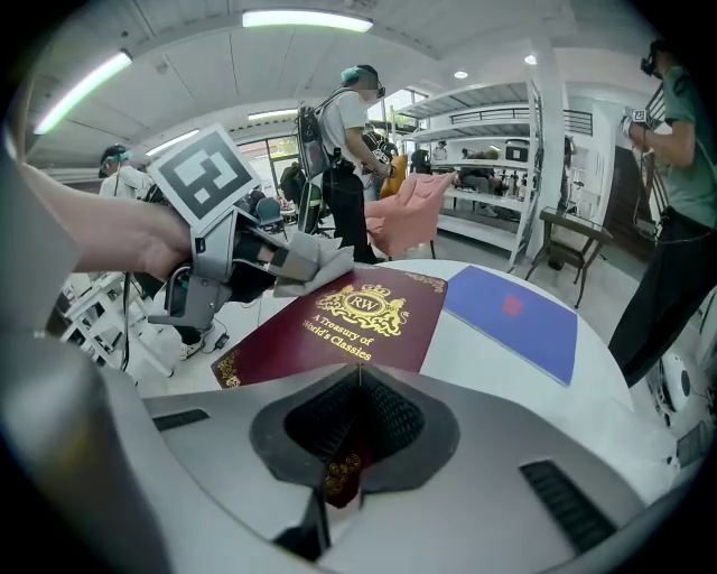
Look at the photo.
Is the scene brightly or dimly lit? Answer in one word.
Brightly
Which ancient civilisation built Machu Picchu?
The Inca
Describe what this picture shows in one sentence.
A gripper's view of a white table with a maroon book and a flat blue item on it, while several people stand in a bright room with shelves behind.
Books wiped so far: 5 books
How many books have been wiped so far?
5 books have been wiped so far.
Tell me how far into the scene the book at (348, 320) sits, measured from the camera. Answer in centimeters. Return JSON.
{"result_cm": 16.0}
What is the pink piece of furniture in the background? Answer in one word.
Armchair
